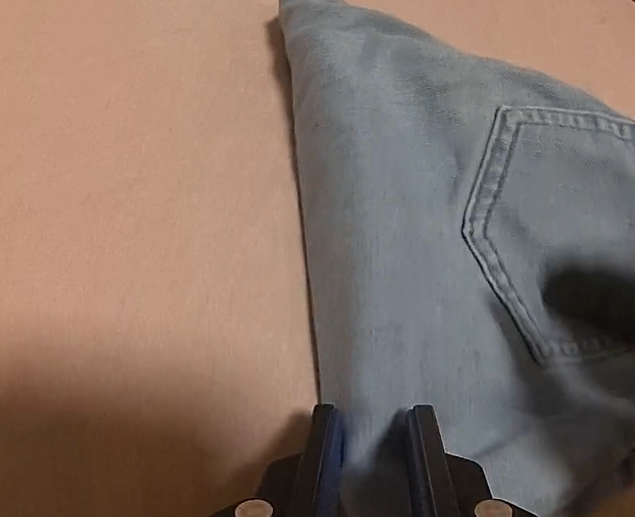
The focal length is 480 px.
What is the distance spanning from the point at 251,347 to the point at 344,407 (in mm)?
33

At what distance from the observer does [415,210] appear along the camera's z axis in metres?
0.155

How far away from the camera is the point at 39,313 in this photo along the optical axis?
0.121m

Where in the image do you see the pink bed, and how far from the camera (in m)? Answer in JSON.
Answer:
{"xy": [27, 111], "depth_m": 0.146}

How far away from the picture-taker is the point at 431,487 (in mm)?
82

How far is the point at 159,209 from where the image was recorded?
15.0 centimetres

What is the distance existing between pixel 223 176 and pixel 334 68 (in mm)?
57

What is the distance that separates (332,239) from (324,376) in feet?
0.136

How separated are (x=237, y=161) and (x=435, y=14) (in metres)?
0.188

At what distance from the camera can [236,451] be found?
0.125 m

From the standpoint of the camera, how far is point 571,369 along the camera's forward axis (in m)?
0.148

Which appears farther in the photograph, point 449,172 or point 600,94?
point 600,94

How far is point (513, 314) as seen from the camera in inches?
6.09

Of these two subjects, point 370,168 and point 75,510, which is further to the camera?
point 370,168

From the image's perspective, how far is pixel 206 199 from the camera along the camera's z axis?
0.158m

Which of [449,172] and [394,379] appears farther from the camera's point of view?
[449,172]

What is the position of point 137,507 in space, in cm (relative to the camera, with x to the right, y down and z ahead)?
(-4.9, 6.3, 10.8)

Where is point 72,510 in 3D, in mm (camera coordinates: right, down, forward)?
(-66, 63, 102)
